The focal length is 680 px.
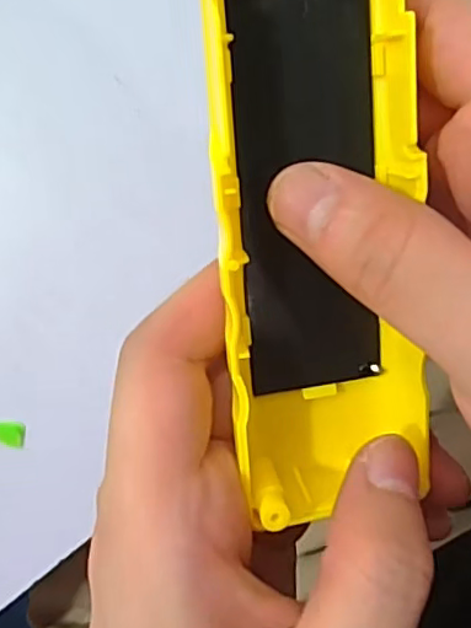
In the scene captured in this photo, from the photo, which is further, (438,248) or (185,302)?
(185,302)

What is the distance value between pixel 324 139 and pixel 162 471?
0.075 meters

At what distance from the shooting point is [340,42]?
13.7 centimetres

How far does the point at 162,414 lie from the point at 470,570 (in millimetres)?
170

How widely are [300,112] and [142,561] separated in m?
0.093

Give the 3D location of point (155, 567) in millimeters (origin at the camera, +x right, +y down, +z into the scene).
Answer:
(-14, 46, 132)

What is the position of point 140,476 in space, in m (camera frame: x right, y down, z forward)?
(-0.018, 0.031, 0.138)

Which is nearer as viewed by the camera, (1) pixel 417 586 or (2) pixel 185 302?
(1) pixel 417 586

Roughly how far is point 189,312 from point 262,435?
33mm

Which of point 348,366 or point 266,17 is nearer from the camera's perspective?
point 266,17

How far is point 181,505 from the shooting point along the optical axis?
13.6 centimetres

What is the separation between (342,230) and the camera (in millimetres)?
132

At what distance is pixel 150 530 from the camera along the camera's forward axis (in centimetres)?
13.4

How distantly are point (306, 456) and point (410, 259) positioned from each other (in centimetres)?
6.1

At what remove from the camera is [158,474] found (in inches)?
5.44

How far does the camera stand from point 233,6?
132 mm

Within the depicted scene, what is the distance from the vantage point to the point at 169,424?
5.57 inches

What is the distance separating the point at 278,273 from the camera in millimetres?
150

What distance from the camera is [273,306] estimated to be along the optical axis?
152 millimetres

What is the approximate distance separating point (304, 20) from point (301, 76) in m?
0.011

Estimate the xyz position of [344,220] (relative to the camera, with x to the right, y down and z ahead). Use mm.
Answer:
(22, -19, 132)
